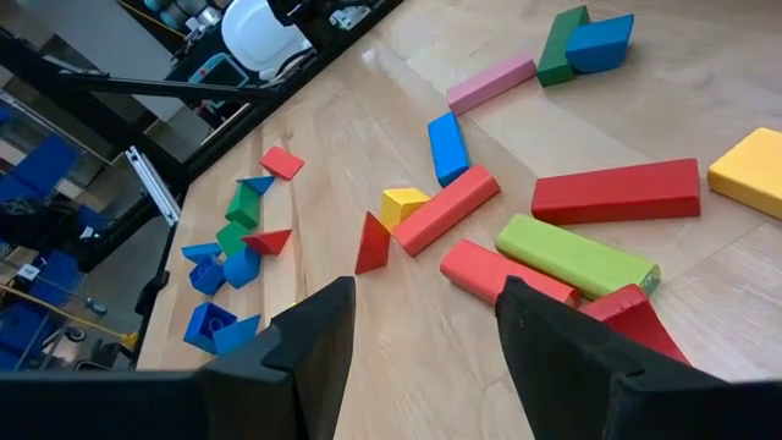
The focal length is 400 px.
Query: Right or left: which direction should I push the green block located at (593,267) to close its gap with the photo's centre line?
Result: left
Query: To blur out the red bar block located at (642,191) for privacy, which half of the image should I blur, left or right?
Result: right
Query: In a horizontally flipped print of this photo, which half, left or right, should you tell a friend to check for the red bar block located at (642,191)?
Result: left
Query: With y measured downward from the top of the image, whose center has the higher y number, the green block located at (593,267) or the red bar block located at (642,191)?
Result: the green block
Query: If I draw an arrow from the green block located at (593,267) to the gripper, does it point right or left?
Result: left
